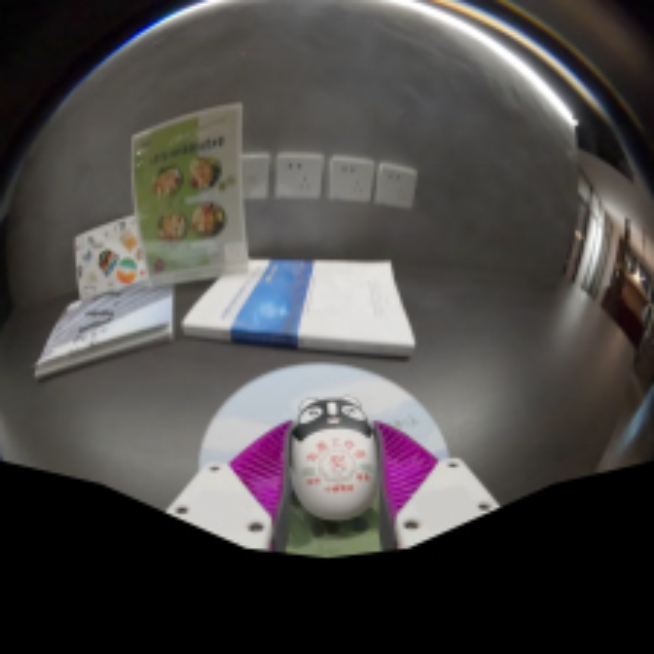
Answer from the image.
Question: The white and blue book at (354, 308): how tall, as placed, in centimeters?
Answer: Approximately 3.1cm.

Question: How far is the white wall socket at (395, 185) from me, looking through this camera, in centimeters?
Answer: Approximately 47.1cm.

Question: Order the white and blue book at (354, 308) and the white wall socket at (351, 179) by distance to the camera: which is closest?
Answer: The white and blue book.

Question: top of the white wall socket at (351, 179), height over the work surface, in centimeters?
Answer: Approximately 23.1cm.

